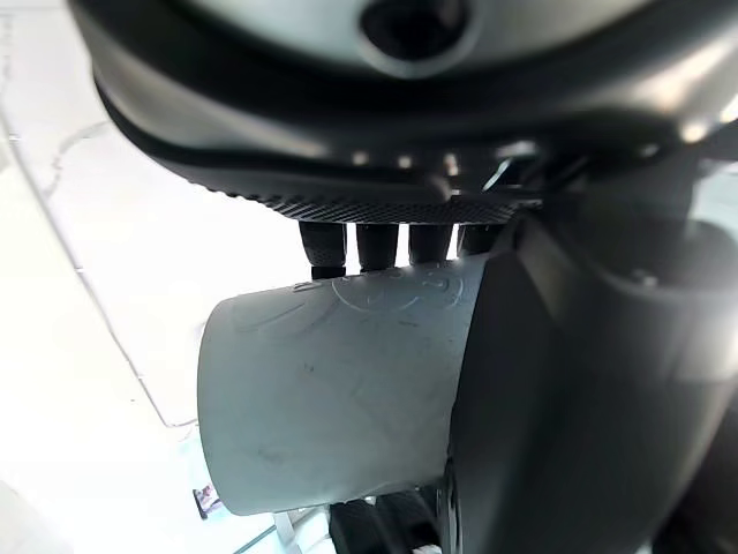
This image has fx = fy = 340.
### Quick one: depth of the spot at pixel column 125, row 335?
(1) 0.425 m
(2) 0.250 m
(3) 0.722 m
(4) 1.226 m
(3) 0.722 m

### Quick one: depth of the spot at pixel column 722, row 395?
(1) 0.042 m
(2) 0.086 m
(1) 0.042 m

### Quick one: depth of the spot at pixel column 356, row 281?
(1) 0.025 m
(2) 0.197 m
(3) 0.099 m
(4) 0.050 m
(3) 0.099 m

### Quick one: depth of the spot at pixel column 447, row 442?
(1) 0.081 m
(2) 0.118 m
(1) 0.081 m

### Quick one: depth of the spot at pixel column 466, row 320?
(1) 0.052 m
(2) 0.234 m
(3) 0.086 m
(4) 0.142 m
(3) 0.086 m

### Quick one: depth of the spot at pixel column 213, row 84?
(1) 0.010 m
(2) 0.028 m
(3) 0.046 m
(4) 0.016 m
(3) 0.046 m

